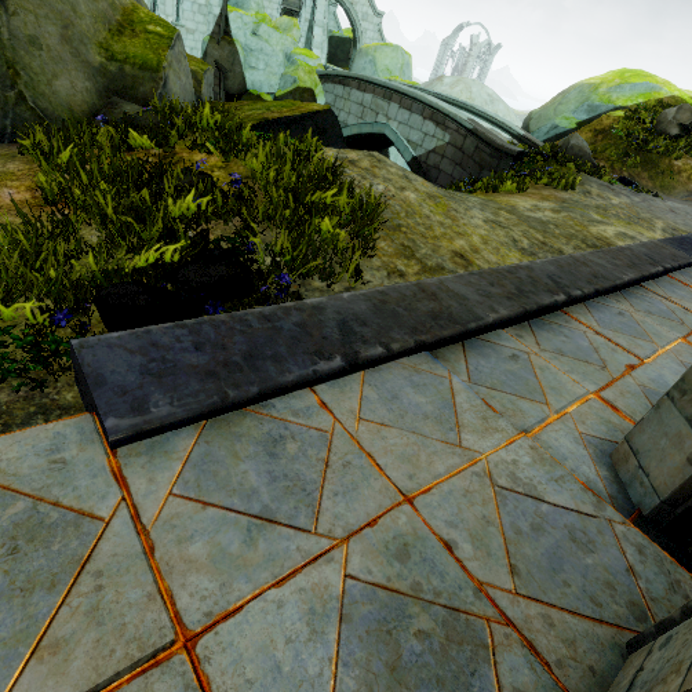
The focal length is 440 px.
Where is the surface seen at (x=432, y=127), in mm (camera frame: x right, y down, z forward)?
(3179, -8230, 16483)

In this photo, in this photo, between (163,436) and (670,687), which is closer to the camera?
(670,687)

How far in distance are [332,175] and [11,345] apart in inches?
157

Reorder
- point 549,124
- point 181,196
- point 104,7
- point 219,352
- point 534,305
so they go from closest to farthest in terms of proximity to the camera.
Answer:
point 219,352 < point 181,196 < point 534,305 < point 104,7 < point 549,124

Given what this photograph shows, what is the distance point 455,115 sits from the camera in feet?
50.9

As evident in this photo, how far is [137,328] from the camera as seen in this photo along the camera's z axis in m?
2.44

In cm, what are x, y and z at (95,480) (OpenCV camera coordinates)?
(-103, 55, 176)

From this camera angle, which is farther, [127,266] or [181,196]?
[181,196]

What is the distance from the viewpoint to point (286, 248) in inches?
145

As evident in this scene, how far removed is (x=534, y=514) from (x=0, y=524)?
2.33m

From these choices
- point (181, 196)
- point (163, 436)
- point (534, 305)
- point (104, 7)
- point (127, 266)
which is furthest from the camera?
point (104, 7)

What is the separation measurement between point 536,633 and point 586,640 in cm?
22

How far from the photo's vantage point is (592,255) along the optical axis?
20.1 feet

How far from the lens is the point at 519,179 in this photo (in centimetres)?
1064

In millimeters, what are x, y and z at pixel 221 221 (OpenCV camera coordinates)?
(-1245, -1239, 4227)

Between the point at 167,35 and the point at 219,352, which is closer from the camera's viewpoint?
the point at 219,352

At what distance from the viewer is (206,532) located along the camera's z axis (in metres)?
1.75

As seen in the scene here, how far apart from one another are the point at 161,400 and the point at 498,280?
353 cm

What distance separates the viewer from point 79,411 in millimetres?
2221

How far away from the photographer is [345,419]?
2486mm

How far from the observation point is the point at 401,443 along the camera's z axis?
97.4 inches

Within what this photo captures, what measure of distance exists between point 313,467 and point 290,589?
1.90 ft

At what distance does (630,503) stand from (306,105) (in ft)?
28.5
